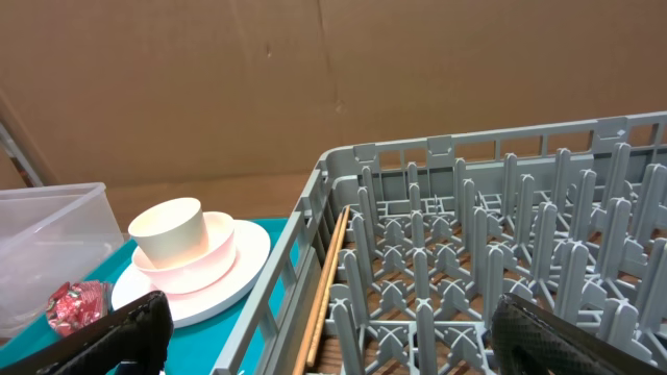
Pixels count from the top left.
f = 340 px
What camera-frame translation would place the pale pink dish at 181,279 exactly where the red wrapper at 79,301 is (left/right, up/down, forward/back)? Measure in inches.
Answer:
left 4.8, then down 1.1, then forward 0.4
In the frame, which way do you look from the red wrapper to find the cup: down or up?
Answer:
up
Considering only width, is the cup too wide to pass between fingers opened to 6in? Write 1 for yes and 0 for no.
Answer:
0
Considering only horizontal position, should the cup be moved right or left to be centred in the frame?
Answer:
right
